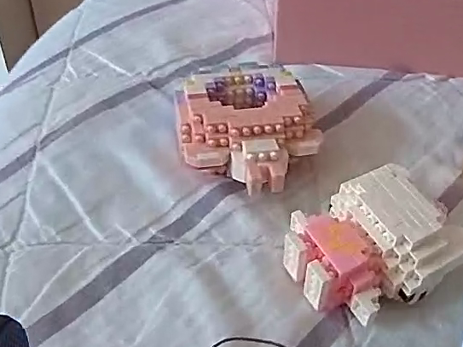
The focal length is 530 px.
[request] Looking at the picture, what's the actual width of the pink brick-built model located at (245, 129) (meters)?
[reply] Roughly 0.051 m.
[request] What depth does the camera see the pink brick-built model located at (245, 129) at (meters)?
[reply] Roughly 0.181 m.
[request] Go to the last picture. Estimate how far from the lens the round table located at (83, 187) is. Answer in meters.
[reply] Roughly 0.185 m.
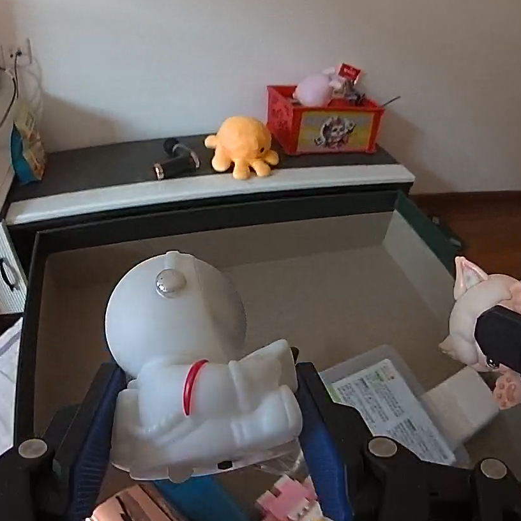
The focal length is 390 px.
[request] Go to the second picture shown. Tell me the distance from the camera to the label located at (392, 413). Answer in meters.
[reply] Roughly 0.176 m.
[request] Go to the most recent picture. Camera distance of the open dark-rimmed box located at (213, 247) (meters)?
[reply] Roughly 0.284 m.
